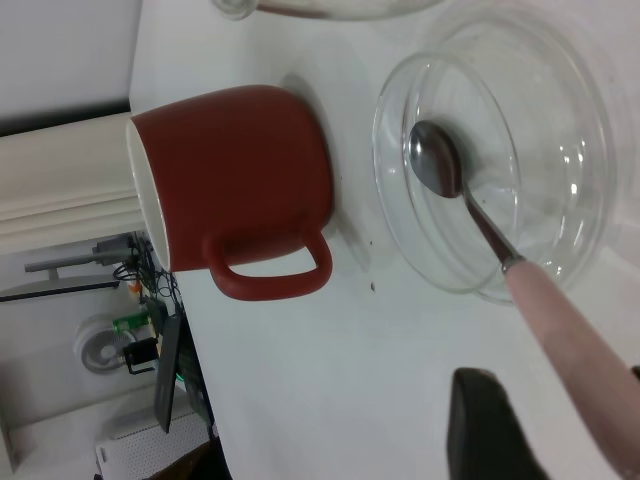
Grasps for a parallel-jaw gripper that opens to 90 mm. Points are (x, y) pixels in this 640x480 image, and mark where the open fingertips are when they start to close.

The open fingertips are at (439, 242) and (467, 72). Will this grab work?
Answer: Yes

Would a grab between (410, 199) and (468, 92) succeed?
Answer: Yes

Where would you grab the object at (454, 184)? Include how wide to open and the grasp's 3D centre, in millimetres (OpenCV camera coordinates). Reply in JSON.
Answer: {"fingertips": [[433, 201], [452, 112]], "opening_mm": 37, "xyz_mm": [46, -32, 222]}

